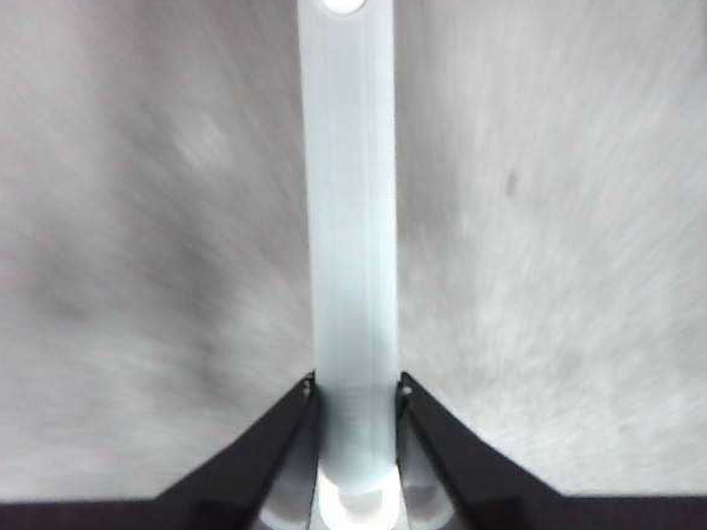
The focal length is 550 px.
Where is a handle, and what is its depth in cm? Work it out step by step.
Position in the image: (348, 231)
Edge pixels: (310, 265), (395, 264)
Size in the image = √((395 - 310)² + (265 - 264)²) = 85 px
Physical size ≈ 1.7 cm
Distance = focal length × physical size / size in the image = 550 × 1.7 / 85 = 11.0 cm
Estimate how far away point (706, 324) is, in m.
0.20
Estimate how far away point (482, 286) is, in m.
0.19
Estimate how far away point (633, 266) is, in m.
0.19
